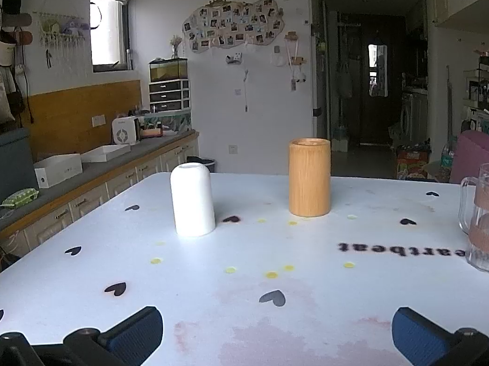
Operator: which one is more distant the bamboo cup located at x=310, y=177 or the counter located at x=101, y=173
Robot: the counter
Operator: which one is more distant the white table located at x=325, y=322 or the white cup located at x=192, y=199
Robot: the white cup
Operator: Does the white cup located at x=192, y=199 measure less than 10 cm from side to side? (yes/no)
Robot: yes
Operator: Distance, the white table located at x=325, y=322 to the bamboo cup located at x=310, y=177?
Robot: 27 cm
